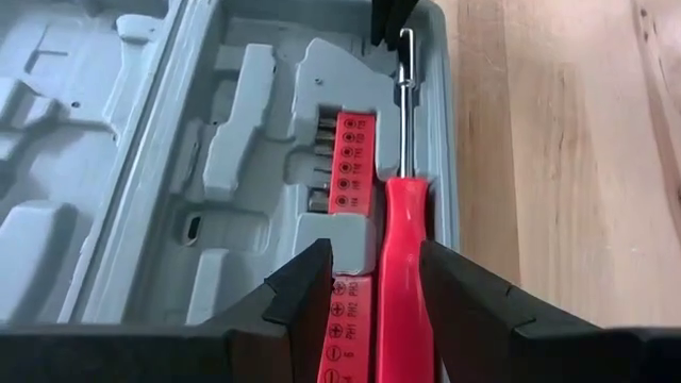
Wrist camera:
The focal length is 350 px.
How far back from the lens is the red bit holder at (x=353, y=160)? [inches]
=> About 5.6 inches.
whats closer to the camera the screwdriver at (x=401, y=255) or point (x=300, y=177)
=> The screwdriver at (x=401, y=255).
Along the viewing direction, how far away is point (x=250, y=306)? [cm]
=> About 6.4 centimetres.
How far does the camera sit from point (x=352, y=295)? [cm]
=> About 11.9 centimetres.
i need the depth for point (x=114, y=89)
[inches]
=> About 6.1 inches.
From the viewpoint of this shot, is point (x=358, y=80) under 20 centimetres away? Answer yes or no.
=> Yes.
